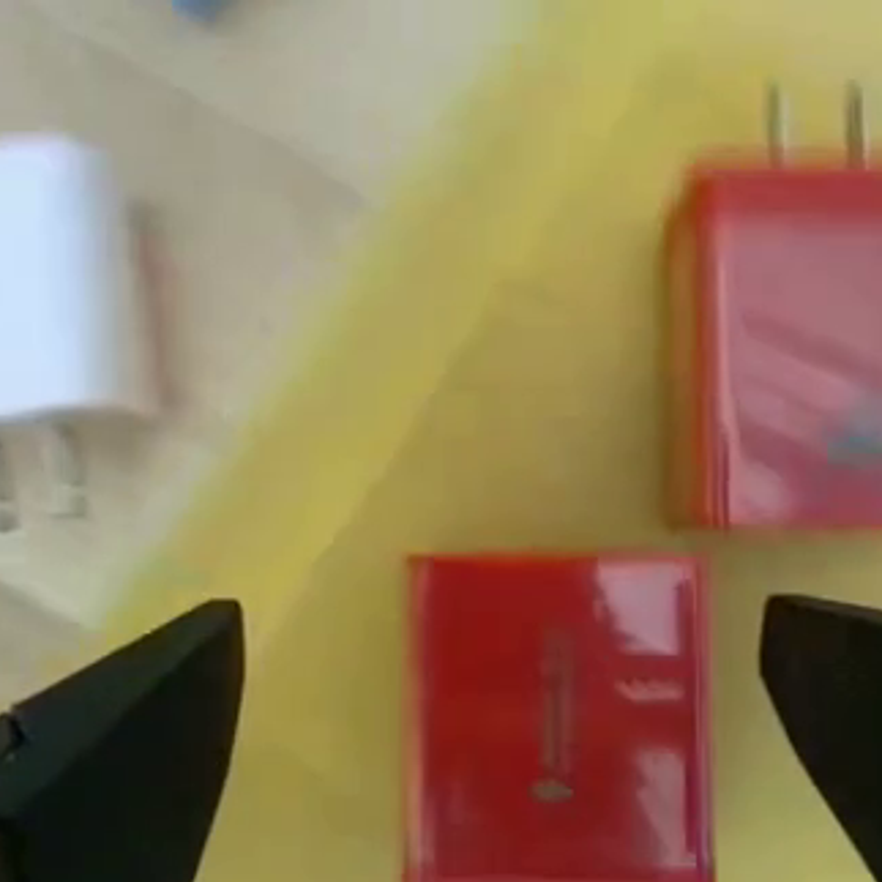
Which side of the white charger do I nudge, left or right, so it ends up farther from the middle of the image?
right
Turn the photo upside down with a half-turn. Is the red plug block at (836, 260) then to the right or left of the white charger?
left
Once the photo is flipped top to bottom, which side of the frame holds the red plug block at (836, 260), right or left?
right
